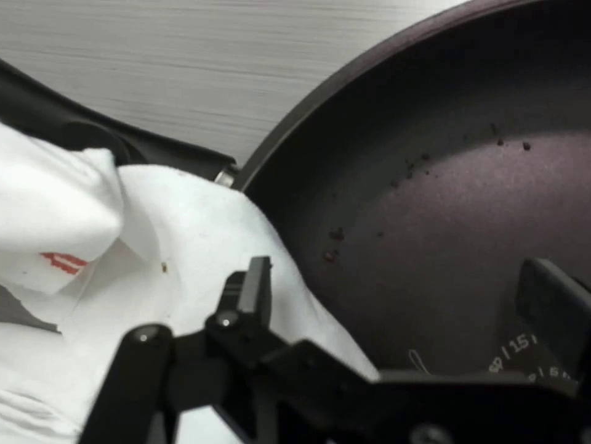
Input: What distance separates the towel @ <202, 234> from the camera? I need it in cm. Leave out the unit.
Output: 18.0
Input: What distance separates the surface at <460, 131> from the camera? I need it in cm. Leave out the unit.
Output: 20.5
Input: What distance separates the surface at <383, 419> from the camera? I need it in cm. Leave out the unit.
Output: 7.5
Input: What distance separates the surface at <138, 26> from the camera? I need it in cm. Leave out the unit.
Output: 28.1
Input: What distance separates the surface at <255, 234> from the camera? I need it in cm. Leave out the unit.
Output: 18.2
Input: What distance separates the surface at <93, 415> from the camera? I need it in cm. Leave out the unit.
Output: 8.4
